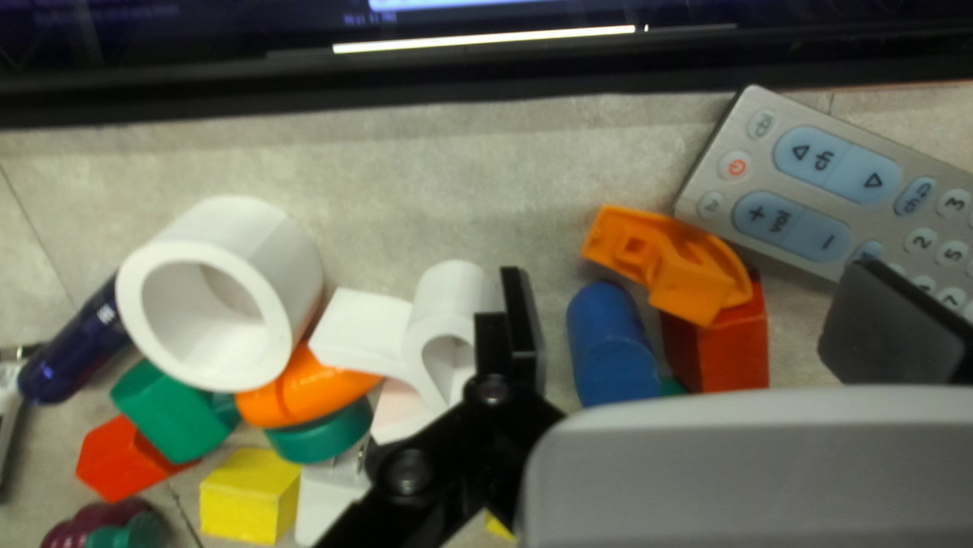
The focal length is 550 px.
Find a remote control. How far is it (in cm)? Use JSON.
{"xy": [827, 188], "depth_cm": 17.7}
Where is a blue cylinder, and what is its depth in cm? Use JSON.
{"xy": [612, 348], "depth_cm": 19.1}
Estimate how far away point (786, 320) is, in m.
0.228
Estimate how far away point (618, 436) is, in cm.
7.8
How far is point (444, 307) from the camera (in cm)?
19.2
